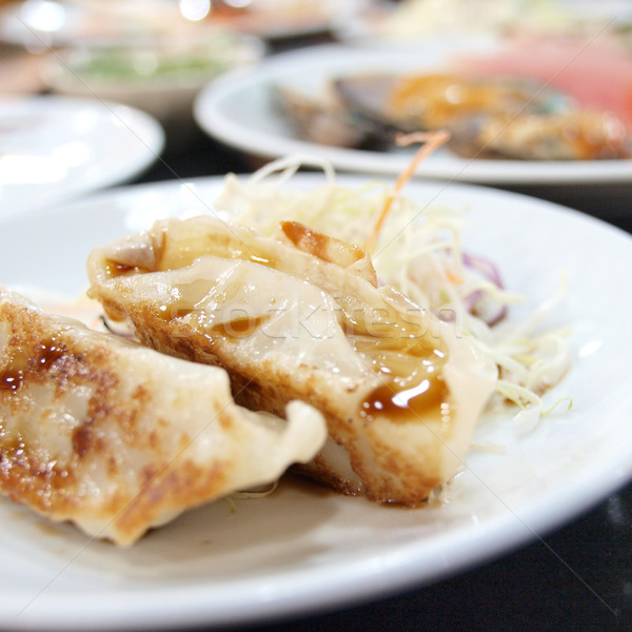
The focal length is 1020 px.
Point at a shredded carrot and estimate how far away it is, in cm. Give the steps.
Location: (407, 174)
Edges: (364, 249), (430, 132)
Size in the image = √((430 − 364)² + (249 − 132)²) = 134 px
Physical size ≈ 3.6 cm
Depth = focal length × physical size ÷ size in the image = 1020 × 3.6 ÷ 134 = 27.4 cm
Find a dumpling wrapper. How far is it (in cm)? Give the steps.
Location: (305, 342)
Edges: (116, 241), (470, 437)
Size in the image = √((470 − 116)² + (437 − 241)²) = 405 px
Physical size ≈ 7.9 cm
Depth = focal length × physical size ÷ size in the image = 1020 × 7.9 ÷ 405 = 19.9 cm
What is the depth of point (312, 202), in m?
0.271
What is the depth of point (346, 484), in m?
0.200
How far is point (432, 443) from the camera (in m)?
0.187
